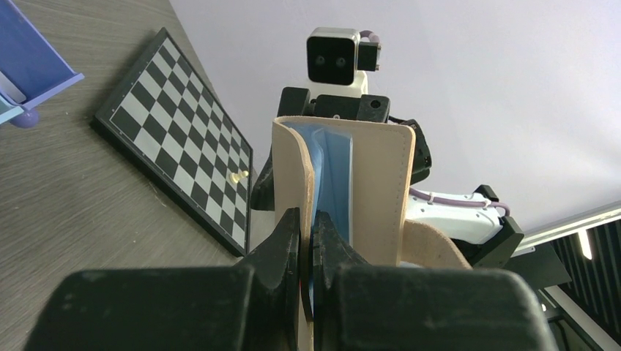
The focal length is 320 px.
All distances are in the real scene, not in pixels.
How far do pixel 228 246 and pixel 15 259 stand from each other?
0.968ft

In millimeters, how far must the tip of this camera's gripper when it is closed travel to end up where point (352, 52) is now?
165

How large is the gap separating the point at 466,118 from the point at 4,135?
2.665ft

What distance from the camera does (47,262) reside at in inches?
10.12

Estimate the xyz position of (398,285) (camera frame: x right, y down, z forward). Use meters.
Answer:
(0.009, 0.011, 0.033)

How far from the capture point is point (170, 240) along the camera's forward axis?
15.83 inches

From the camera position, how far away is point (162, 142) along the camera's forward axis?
43.4 cm

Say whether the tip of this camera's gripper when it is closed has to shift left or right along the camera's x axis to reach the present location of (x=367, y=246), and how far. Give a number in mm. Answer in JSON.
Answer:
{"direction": "right", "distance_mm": 33}

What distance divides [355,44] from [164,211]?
0.318 meters

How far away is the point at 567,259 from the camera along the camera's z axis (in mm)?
3384

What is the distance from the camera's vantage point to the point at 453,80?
73.6cm

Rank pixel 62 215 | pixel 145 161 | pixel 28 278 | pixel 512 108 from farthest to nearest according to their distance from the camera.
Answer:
pixel 512 108 → pixel 145 161 → pixel 62 215 → pixel 28 278

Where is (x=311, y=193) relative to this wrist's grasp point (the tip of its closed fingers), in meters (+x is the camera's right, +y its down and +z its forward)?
(0.004, -0.012, -0.027)

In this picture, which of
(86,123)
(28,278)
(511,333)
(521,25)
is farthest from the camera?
(521,25)

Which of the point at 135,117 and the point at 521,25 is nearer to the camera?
the point at 135,117

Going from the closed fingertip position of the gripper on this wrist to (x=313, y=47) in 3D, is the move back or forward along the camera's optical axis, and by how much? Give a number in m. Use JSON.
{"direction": "forward", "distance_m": 0.113}

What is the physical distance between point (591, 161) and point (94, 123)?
103.3cm

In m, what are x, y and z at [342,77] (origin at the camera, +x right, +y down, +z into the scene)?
(0.027, -0.085, 0.271)

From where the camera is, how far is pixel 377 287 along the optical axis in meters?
0.034

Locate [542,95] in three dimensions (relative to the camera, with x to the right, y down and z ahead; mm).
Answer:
(544, -190, 735)

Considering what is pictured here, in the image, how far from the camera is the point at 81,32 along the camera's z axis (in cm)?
39.6

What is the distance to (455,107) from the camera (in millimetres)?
754

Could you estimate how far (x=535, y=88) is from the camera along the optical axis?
0.731 m

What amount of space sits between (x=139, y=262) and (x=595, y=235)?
4.144 metres

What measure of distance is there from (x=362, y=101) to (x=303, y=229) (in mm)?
157

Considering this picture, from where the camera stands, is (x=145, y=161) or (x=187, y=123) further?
(x=187, y=123)

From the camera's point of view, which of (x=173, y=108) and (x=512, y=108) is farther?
(x=512, y=108)
